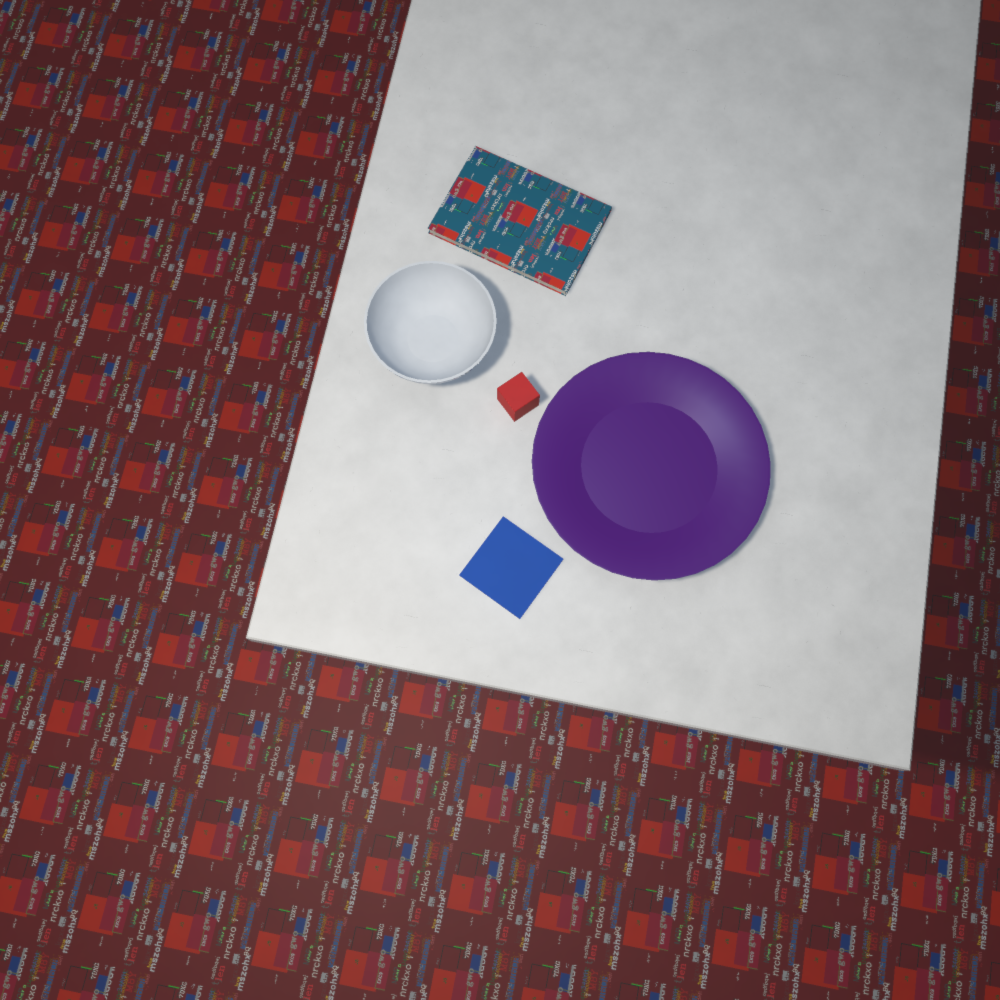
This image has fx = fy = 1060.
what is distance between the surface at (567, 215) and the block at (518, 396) 0.8 ft
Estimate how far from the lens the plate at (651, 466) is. 4.0 ft
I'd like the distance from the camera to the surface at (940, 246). 4.2 ft
